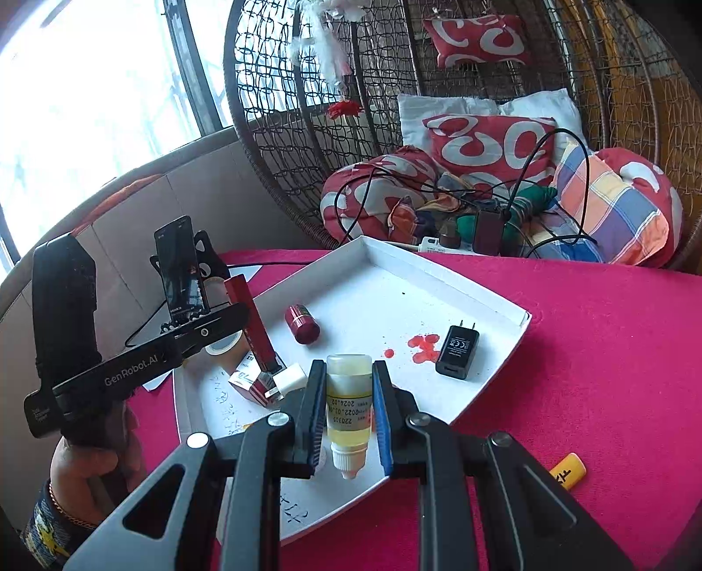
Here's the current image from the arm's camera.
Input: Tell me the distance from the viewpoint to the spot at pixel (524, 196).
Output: Close to 17.7 inches.
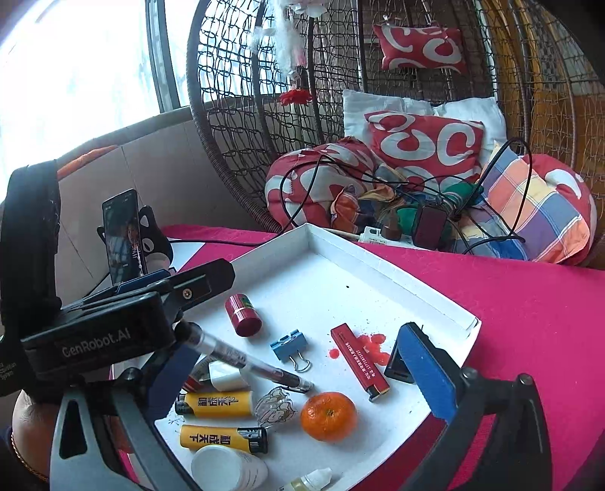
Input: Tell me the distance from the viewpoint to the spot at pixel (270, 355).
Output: Close to 8.4 inches.
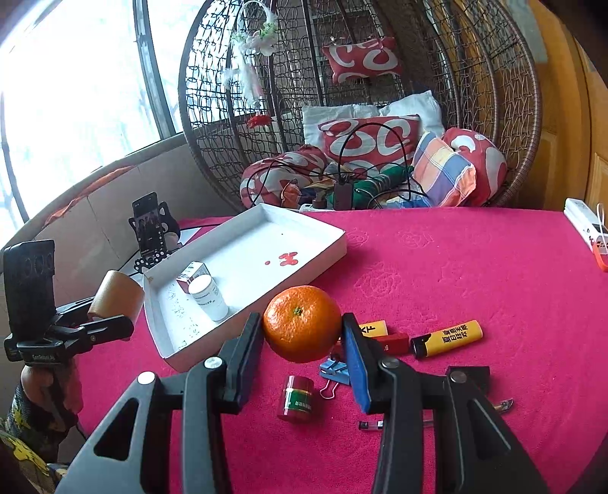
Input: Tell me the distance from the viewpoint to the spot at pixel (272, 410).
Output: Close to 7.6 inches.
